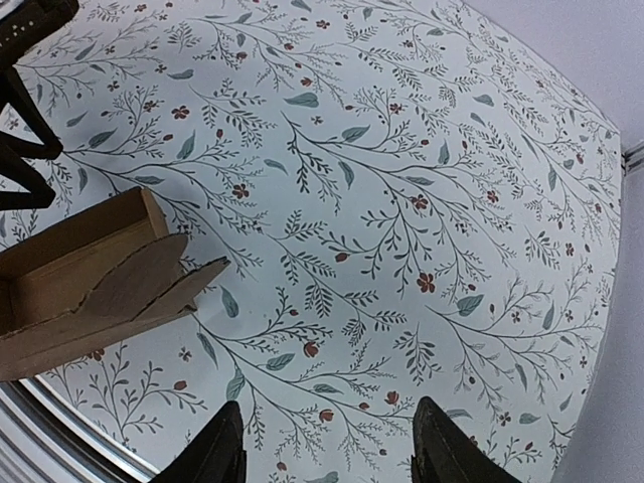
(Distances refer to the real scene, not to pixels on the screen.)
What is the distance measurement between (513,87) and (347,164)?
28.9 cm

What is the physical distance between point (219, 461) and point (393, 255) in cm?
24.6

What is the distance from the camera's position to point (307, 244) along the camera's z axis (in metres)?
0.284

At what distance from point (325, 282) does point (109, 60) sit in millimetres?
339

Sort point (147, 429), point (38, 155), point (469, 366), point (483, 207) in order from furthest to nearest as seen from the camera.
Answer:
point (483, 207)
point (469, 366)
point (147, 429)
point (38, 155)

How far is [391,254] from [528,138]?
0.838 ft

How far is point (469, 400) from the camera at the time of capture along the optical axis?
272 millimetres

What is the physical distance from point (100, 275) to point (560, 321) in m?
0.460

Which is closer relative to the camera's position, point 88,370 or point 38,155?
point 38,155

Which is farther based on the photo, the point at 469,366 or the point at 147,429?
the point at 469,366

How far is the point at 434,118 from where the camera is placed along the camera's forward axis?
0.344 metres

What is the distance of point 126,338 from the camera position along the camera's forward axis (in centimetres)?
23.8

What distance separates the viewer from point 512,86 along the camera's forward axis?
39.0 cm

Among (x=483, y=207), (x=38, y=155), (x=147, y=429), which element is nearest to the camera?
(x=38, y=155)

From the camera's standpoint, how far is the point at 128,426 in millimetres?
219

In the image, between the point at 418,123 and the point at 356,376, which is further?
the point at 418,123

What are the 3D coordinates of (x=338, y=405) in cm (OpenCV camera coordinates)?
(1.2, 13.3, 25.5)

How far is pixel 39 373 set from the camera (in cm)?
21.2

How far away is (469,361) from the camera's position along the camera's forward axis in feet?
0.925

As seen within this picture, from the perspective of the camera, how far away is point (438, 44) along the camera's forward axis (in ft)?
1.254

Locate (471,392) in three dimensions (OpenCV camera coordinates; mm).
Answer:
(136, 142, 275)

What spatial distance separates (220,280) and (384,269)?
137 mm

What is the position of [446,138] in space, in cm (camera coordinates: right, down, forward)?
(13.1, -10.8, 34.0)
